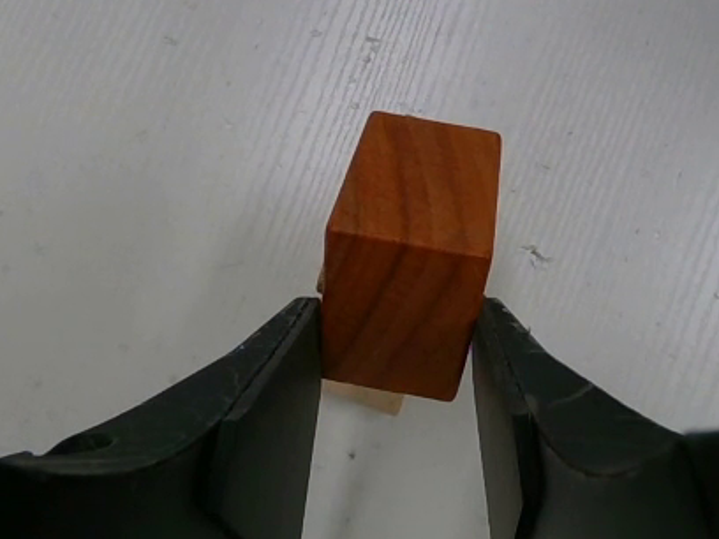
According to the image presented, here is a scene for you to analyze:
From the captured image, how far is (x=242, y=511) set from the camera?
3.39 inches

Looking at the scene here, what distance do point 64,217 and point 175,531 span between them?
0.636 feet

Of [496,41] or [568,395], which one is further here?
[496,41]

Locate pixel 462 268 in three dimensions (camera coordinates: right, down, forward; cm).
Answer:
(1.9, 0.0, 12.5)

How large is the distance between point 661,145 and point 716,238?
0.116 feet

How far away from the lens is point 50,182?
23.7cm

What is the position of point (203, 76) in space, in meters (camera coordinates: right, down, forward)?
(-0.052, -0.065, 0.234)

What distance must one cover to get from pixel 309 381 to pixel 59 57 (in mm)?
169

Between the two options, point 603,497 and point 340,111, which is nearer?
point 603,497

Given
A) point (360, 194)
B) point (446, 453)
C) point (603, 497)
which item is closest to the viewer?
point (603, 497)

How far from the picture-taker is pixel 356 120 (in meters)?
0.228

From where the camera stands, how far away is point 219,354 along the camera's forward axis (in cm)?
23.0

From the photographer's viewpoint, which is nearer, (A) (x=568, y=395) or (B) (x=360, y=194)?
(A) (x=568, y=395)

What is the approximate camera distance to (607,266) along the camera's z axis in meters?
0.219

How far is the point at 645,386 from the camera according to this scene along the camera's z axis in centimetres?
21.6

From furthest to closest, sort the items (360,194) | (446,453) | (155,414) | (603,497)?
(446,453)
(360,194)
(155,414)
(603,497)

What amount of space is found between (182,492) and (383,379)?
85 mm

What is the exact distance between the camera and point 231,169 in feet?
0.760

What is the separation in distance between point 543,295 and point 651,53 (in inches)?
3.51

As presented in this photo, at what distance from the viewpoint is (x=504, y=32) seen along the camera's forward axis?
0.225m

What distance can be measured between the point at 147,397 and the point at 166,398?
5.70 inches

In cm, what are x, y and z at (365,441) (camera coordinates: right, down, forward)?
(0.2, 5.5, 22.4)

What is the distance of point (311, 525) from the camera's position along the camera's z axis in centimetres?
22.4
